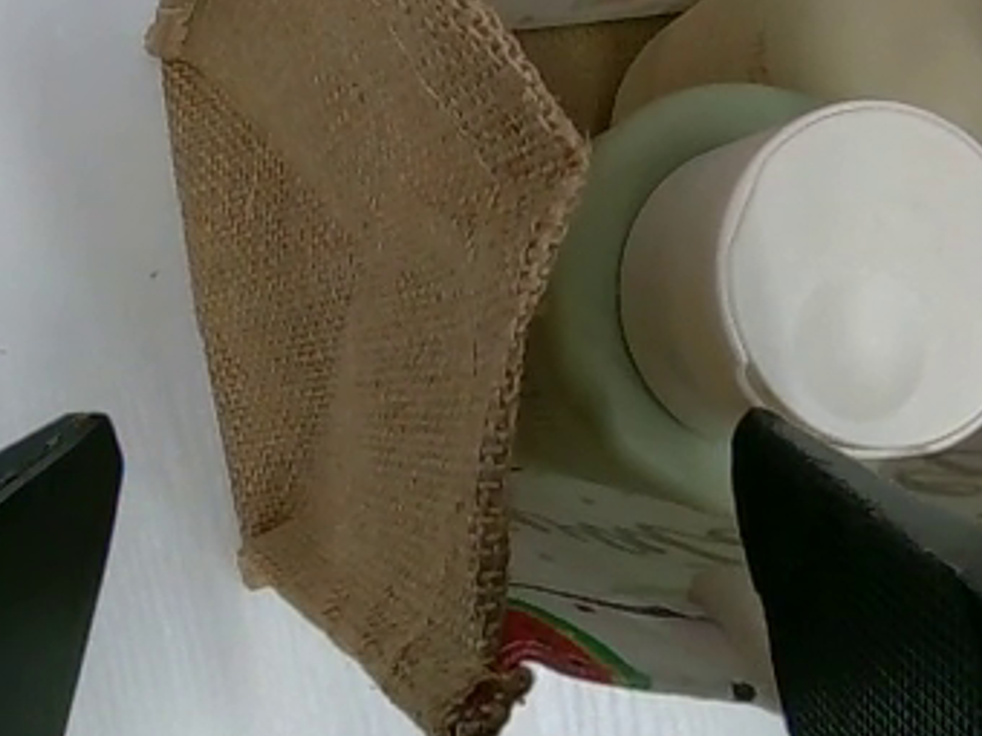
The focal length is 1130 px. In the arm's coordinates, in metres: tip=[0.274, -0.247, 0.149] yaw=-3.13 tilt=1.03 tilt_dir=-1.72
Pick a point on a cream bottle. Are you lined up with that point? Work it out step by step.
Cream bottle: at (876, 4)
Going straight down, the gripper lands at: (414, 441)
Offset right in the image ≈ 0.085 m
Offset up in the image ≈ 0.074 m
Image right, in the arm's axes = (cos(yaw), sin(yaw)) = (cos(-3.13), sin(-3.13)) = (-1.000, -0.012)
Image up, in the arm's axes = (-sin(yaw), cos(yaw)) = (0.012, -1.000)
Move = offset right * image right + offset up * image up = 0.085 * (-1.000, -0.012) + 0.074 * (0.012, -1.000) = (-0.084, -0.075) m
New position = tip + move = (0.274, -0.247) + (-0.084, -0.075) = (0.190, -0.322) m
Length of the move = sqrt((-0.084)^2 + (-0.075)^2) = 0.113 m
Lined up (within 0.02 m)? 0.113 >= 0.02, so no
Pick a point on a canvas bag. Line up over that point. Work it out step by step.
Canvas bag: at (382, 128)
Going straight down, the gripper lands at: (414, 441)
Offset right in the image ≈ 0.002 m
Offset up in the image ≈ 0.050 m
Image right, in the arm's axes = (cos(yaw), sin(yaw)) = (cos(-3.13), sin(-3.13)) = (-1.000, -0.012)
Image up, in the arm's axes = (-sin(yaw), cos(yaw)) = (0.012, -1.000)
Move = offset right * image right + offset up * image up = 0.002 * (-1.000, -0.012) + 0.050 * (0.012, -1.000) = (-0.001, -0.050) m
New position = tip + move = (0.274, -0.247) + (-0.001, -0.050) = (0.273, -0.297) m
Length of the move = sqrt((-0.001)^2 + (-0.050)^2) = 0.050 m
Lined up before moving (within 0.02 m)? 0.050 >= 0.02, so no
